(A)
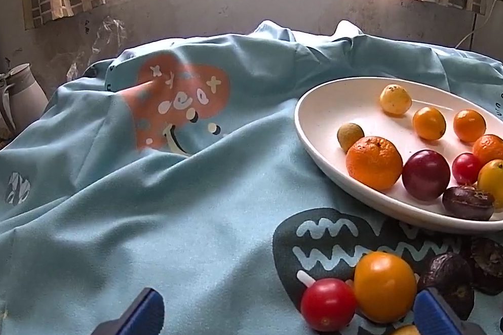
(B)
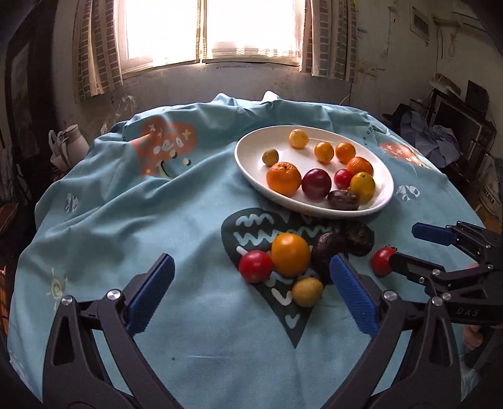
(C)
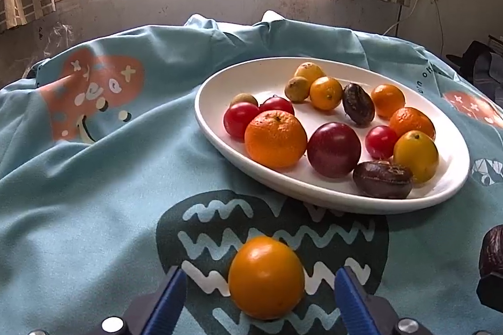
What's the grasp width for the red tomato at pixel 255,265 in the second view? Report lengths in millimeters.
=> 30 mm
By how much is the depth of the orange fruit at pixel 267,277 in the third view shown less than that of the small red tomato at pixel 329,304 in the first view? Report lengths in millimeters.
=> 32 mm
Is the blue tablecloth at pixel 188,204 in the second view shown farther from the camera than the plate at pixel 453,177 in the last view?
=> Yes
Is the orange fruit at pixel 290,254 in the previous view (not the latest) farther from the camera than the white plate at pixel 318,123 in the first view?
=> No
